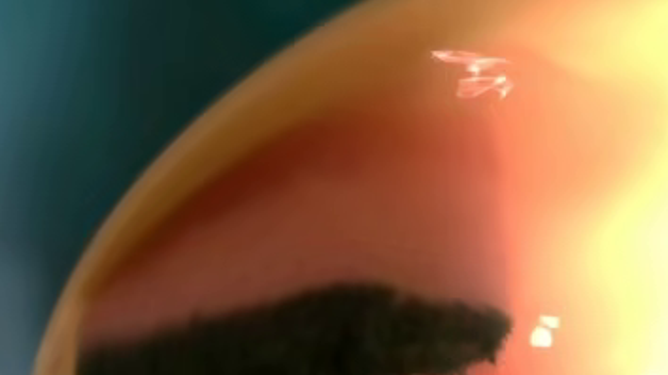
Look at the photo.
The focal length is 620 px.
Query: So how far away from us is the spot at (x=451, y=223) in this picture?
Result: I'd estimate 82 millimeters.
Query: So how far away from us is the spot at (x=108, y=51) in this picture?
Result: I'd estimate 81 millimeters.
Query: So how far away from us is the spot at (x=340, y=89) in this picture?
Result: I'd estimate 77 millimeters.
Query: So how far away from us is the spot at (x=150, y=360) in this picture?
Result: I'd estimate 88 millimeters.
Query: So how far away from us is the spot at (x=267, y=208) in this picture?
Result: I'd estimate 79 millimeters.
